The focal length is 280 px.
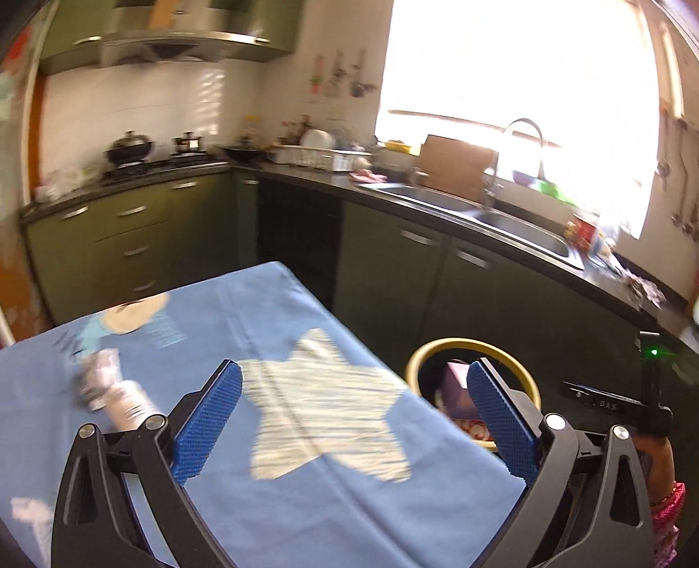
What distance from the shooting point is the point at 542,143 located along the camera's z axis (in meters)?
0.71

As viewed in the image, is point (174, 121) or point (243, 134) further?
point (243, 134)

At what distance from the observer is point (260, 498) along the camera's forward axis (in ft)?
0.57

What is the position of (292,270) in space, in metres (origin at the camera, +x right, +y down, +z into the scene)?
(-0.267, -0.065, 1.297)

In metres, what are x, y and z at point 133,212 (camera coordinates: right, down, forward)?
(-1.092, -0.366, 1.059)

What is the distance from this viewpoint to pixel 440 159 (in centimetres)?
117.1

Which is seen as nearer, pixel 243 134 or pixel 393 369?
pixel 393 369

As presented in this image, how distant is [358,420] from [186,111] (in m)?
2.07

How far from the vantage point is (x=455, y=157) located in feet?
3.71

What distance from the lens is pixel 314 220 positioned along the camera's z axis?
109.7 cm

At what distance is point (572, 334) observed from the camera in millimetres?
563

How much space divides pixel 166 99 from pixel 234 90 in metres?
0.54

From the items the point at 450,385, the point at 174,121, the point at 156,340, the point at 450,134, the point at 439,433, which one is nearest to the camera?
the point at 439,433

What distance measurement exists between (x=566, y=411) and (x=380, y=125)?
1.55m

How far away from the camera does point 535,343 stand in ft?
2.13

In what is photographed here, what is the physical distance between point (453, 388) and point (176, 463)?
389mm

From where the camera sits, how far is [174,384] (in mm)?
259

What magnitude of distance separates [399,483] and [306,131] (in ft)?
5.91

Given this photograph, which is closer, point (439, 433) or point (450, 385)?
point (439, 433)

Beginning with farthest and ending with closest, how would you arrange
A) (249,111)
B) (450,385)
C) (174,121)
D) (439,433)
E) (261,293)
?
(249,111) > (174,121) > (261,293) > (450,385) > (439,433)

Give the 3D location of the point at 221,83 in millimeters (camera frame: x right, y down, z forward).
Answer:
(-927, -1451, 1470)

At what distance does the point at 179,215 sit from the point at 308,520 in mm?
1530

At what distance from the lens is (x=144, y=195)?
1.08 m
